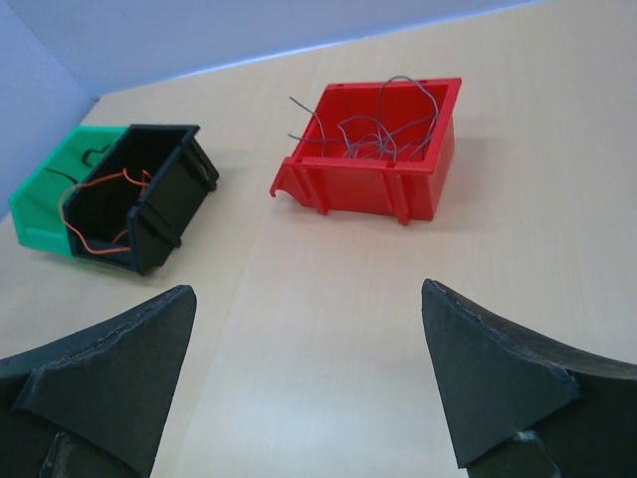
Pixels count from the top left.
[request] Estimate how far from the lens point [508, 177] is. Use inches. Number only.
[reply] 14.7
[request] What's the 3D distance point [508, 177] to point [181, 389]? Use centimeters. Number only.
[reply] 36.0
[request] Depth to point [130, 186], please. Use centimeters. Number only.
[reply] 51.6
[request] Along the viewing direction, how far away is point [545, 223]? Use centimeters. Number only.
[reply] 33.3
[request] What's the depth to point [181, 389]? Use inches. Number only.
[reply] 13.8
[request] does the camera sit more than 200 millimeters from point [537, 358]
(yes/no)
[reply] No
